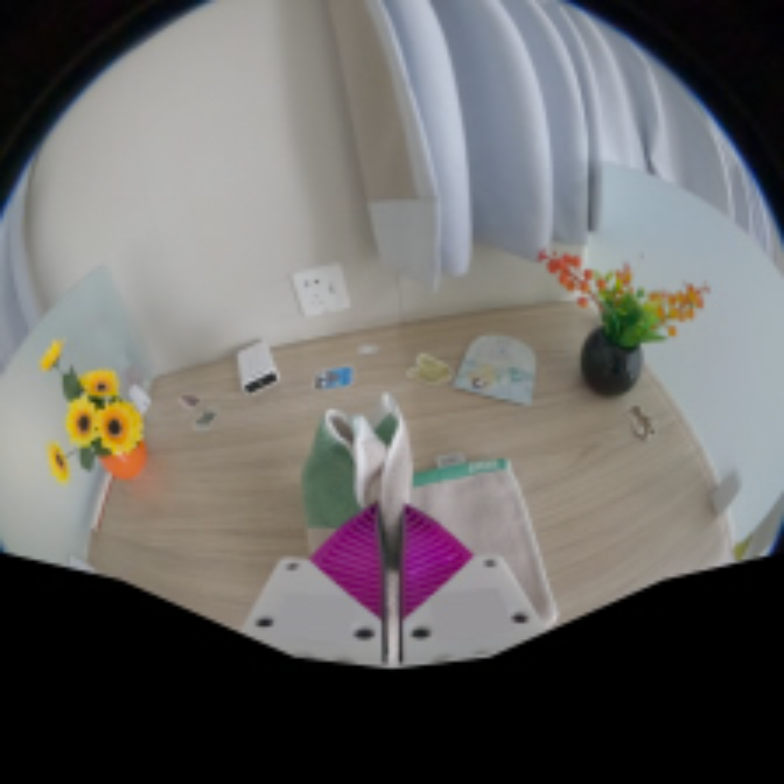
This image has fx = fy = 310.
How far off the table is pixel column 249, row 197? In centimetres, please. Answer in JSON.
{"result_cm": 29.1}
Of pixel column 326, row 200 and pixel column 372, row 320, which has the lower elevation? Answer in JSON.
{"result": "pixel column 372, row 320"}
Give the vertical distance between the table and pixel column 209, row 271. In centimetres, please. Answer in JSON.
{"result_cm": 19.0}
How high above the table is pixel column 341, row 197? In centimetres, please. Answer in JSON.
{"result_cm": 24.8}
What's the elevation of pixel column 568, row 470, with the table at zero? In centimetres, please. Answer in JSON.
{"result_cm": 0.0}
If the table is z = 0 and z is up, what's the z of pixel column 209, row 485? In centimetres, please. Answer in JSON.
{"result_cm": 0.0}
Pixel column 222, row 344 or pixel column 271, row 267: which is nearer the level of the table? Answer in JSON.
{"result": "pixel column 222, row 344"}
